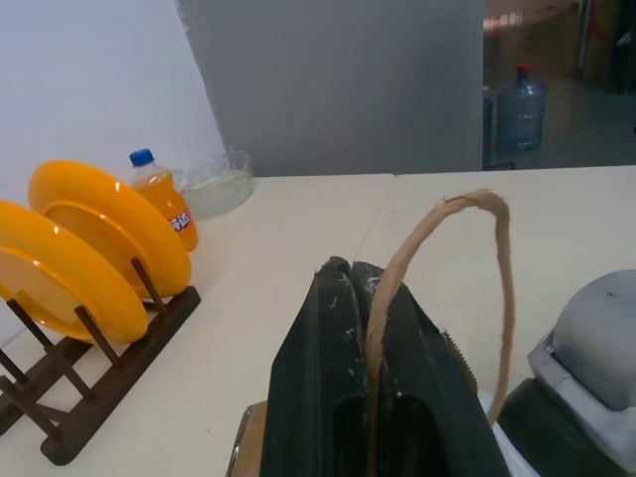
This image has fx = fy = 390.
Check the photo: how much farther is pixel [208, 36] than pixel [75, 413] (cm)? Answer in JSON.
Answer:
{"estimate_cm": 36.2}
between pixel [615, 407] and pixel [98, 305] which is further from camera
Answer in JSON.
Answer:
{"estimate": "pixel [98, 305]"}
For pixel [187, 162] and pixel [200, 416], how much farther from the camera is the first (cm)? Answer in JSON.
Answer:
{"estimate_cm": 40.8}
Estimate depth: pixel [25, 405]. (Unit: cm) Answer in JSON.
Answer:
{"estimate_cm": 30.1}
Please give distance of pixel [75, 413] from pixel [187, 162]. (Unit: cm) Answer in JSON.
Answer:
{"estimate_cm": 50.3}
